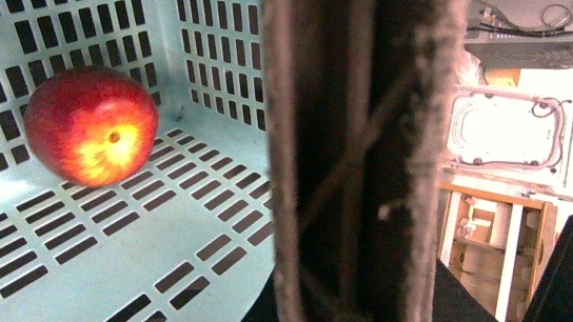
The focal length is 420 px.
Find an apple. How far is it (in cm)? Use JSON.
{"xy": [92, 120], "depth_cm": 24.4}
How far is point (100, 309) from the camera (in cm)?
21.6
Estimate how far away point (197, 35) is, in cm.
31.7
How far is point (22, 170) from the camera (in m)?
0.28
